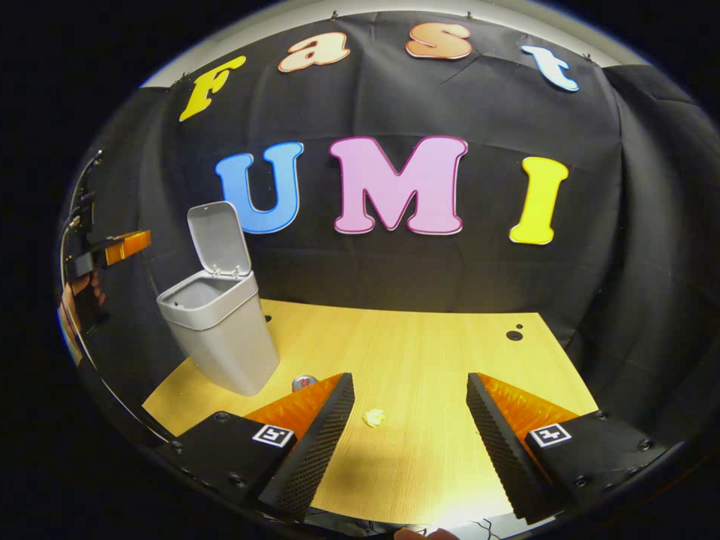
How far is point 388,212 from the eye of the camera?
0.623m

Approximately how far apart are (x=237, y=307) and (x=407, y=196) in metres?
0.504

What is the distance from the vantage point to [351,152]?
22.54 inches

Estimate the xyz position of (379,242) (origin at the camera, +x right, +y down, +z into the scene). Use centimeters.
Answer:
(5.5, -8.8, 67.5)

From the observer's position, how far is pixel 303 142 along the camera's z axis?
58.9cm

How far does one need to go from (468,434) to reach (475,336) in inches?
13.94

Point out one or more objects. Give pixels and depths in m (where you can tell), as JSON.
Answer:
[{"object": "wooden table", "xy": [436, 352], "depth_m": 0.571}, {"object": "small yellowish crumpled paper", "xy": [374, 416], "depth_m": 0.391}, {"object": "pop can", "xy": [304, 381]}, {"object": "grey desktop bin", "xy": [221, 338], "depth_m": 0.397}]

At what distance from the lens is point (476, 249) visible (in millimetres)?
613

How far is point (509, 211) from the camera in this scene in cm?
53.7

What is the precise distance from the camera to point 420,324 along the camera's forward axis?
698 mm

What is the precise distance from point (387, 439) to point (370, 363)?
239mm

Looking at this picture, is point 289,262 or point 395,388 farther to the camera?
point 289,262

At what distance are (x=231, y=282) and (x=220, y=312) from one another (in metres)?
0.146

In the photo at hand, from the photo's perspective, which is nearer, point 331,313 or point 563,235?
point 563,235

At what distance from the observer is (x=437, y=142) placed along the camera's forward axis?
0.509 meters

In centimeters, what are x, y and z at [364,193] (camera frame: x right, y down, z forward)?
(0.6, -23.2, 61.5)

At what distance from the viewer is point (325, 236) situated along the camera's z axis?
0.708 metres

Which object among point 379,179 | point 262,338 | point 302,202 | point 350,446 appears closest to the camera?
point 350,446
